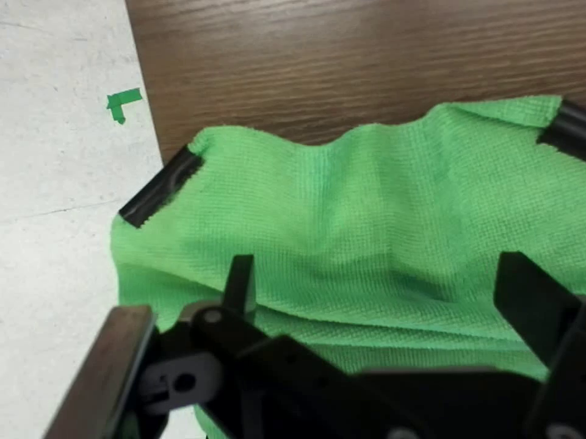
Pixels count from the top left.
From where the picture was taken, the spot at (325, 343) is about 19.9 cm away.
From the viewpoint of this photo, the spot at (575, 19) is 17.1 cm away.
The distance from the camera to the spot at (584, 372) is 8.5 cm.
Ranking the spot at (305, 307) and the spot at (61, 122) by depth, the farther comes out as the spot at (61, 122).
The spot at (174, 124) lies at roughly 20.3 cm from the camera.
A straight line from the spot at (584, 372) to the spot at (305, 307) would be 12.0 cm long.
